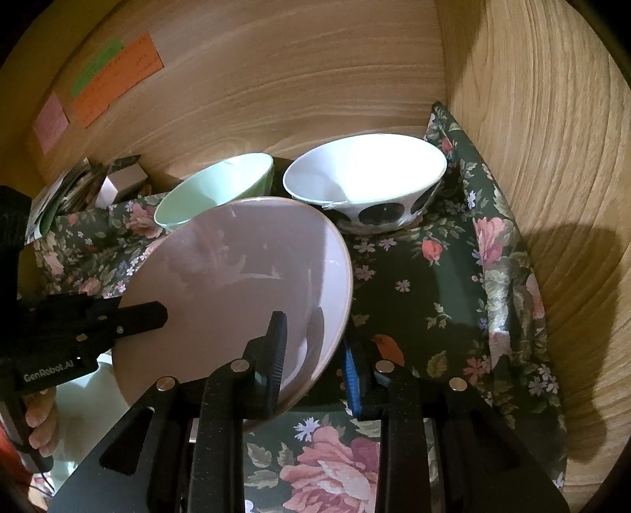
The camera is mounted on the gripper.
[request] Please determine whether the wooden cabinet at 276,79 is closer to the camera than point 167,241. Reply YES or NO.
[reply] NO
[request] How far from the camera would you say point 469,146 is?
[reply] 0.176 m
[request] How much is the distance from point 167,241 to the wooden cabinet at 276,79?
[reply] 0.193 m
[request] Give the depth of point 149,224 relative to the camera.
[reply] 0.280 m
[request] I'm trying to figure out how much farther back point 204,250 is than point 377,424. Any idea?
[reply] 0.064 m
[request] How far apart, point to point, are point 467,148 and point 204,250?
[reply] 0.249 m
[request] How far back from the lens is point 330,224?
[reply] 0.134 m
